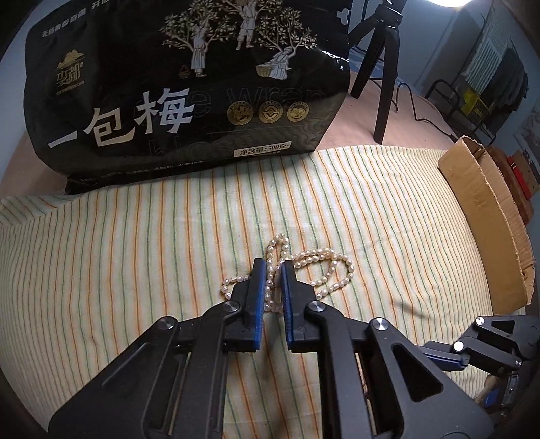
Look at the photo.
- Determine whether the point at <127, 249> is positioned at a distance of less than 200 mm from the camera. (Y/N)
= Y
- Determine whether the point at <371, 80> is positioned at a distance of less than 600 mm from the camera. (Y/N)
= Y
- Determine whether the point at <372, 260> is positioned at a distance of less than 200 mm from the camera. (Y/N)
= Y
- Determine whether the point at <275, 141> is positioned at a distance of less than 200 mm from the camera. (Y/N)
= Y
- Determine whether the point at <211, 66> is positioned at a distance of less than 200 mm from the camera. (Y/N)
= Y
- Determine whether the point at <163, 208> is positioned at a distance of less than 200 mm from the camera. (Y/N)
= Y
